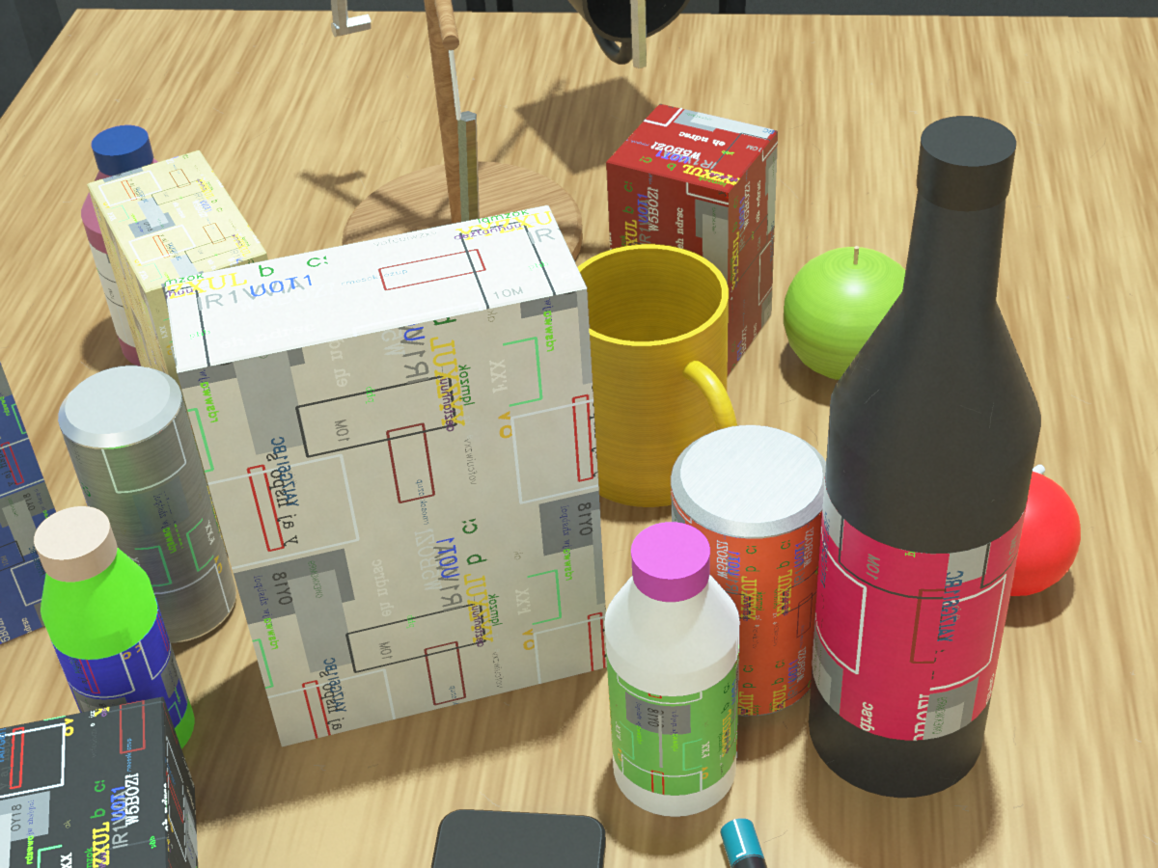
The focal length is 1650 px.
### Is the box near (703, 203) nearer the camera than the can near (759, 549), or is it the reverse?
the can

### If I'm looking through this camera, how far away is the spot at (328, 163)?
about 43.0 inches

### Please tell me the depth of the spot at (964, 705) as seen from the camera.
about 26.2 inches

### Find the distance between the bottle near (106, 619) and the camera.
about 26.4 inches

